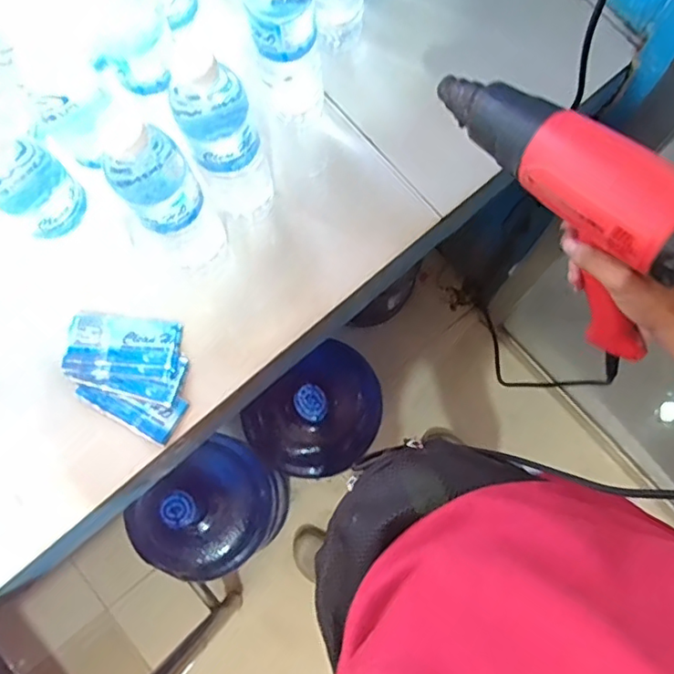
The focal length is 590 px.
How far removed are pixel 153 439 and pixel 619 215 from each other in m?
0.44

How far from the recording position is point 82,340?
575mm

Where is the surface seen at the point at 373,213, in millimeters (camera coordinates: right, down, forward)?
(38, -124, 606)

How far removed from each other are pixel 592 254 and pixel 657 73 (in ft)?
0.99

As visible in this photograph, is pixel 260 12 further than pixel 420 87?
No

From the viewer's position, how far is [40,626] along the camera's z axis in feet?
4.08

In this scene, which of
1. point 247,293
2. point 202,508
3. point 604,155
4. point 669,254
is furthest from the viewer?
point 202,508

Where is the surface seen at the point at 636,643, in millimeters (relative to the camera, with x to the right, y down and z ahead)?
(126, 129, 234)

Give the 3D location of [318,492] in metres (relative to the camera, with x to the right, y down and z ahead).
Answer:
(-0.041, 0.357, 1.324)

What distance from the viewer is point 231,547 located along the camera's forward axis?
0.99 metres

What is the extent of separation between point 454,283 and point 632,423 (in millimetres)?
531

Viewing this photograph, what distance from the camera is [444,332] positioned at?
1.48 meters

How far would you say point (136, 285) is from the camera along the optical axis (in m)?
0.60

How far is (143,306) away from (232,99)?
22.8cm

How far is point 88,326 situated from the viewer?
580mm

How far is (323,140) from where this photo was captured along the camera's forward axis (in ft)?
2.09

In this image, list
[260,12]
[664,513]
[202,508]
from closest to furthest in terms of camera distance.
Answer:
[260,12], [202,508], [664,513]

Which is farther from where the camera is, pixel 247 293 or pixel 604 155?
pixel 247 293

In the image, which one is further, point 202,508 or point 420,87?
point 202,508

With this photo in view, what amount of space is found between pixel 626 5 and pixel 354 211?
1.213 ft

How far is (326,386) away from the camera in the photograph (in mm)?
1031

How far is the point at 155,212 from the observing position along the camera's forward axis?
46.8 cm

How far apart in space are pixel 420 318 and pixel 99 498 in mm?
1041
